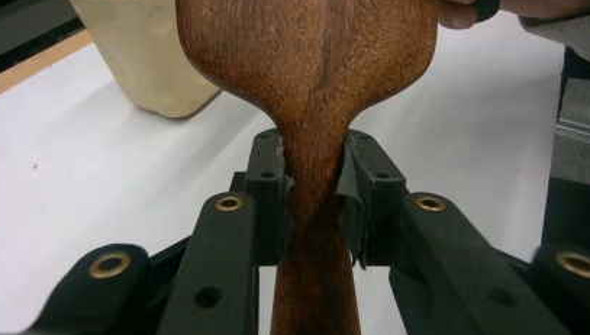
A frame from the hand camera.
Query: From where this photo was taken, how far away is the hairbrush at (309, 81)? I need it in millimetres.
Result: The depth is 91 mm.
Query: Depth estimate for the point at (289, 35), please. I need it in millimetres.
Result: 89 mm, roughly.
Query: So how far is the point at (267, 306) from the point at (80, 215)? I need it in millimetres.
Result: Best guess: 157 mm.
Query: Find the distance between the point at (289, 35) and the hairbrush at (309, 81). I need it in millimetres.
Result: Looks like 14 mm.
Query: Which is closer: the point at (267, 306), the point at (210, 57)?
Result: The nearer one is the point at (210, 57).
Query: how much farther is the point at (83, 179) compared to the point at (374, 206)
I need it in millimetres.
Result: Around 174 mm deeper.
